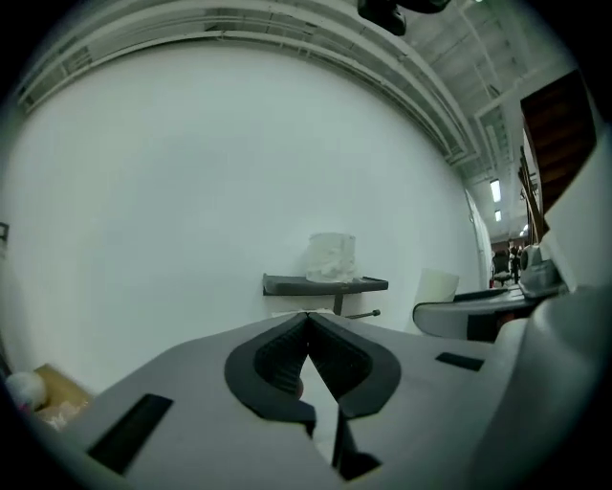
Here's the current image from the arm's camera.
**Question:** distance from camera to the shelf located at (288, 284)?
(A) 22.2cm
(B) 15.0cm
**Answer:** A

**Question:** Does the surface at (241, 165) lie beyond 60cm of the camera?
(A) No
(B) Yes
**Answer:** A

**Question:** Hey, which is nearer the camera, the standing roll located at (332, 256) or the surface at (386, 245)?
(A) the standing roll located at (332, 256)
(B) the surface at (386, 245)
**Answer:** A

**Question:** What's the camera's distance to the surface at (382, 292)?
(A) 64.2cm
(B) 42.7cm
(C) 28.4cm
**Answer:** B

